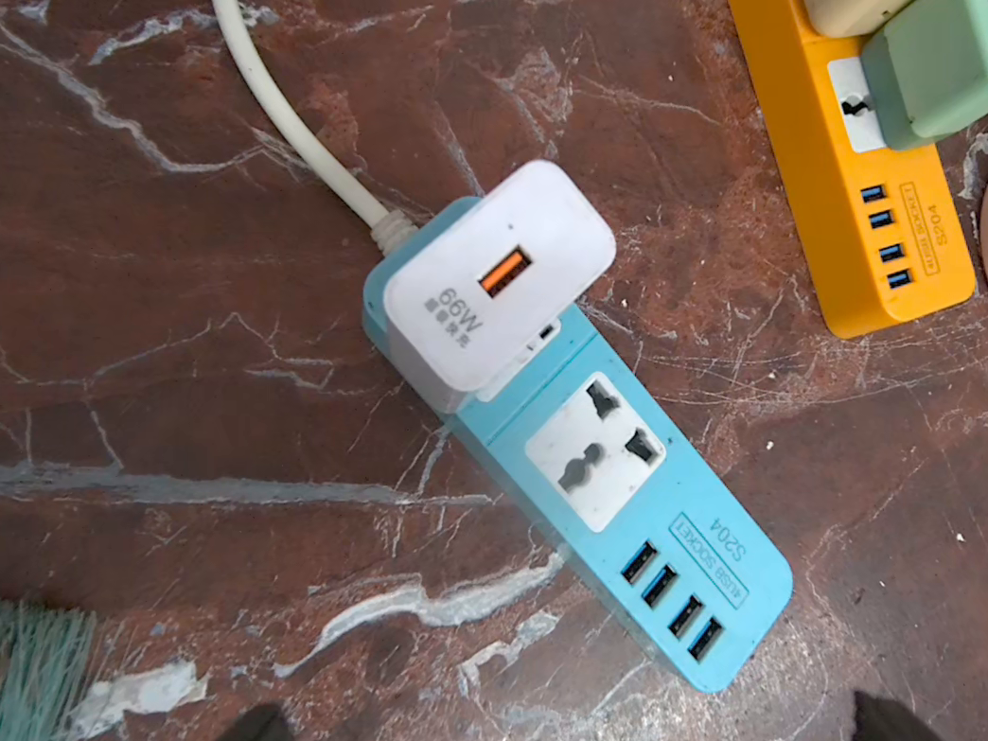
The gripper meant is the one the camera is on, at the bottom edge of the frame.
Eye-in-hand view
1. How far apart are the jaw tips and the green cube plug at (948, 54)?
roughly 226 millimeters
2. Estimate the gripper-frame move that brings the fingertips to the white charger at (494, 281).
left by 17 millimeters, up by 43 millimeters and forward by 68 millimeters
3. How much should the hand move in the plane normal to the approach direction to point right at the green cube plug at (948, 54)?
right by 124 millimeters and up by 82 millimeters
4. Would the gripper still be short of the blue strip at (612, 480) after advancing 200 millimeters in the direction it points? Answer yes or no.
no
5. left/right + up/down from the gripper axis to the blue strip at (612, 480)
right by 12 millimeters and down by 25 millimeters
